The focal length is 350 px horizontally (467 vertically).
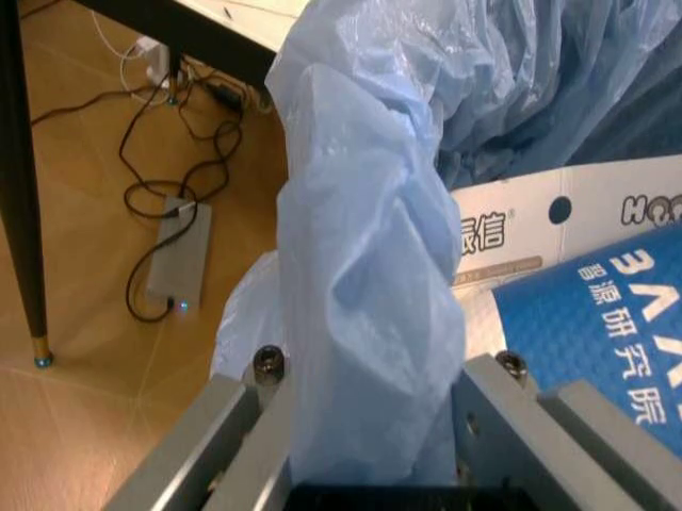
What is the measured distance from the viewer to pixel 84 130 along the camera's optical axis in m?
1.074

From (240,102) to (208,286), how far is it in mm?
628

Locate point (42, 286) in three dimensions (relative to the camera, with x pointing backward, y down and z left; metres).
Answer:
(-0.653, 0.042, 0.562)

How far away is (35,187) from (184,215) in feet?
1.703

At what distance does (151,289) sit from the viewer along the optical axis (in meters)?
0.924

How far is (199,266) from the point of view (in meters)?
0.999

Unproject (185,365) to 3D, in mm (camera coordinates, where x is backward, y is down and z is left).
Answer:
(-903, 212, 397)

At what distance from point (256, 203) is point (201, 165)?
207 mm

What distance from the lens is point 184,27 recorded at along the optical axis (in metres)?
0.285

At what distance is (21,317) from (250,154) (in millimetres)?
746

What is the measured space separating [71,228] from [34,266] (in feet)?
1.260

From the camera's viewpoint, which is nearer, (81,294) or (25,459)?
(25,459)

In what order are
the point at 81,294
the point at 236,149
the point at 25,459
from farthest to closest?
1. the point at 236,149
2. the point at 81,294
3. the point at 25,459

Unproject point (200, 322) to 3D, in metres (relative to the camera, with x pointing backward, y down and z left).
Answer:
(-0.964, 0.135, 0.381)

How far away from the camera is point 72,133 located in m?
1.054

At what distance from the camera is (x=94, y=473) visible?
0.743 meters

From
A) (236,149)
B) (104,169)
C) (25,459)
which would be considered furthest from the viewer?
(236,149)

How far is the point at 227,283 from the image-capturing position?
1.038 m

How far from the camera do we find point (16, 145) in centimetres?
46.6

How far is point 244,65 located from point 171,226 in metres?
0.829

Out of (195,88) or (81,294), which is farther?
(195,88)

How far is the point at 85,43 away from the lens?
121.5cm

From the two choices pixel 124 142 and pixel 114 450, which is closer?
pixel 114 450
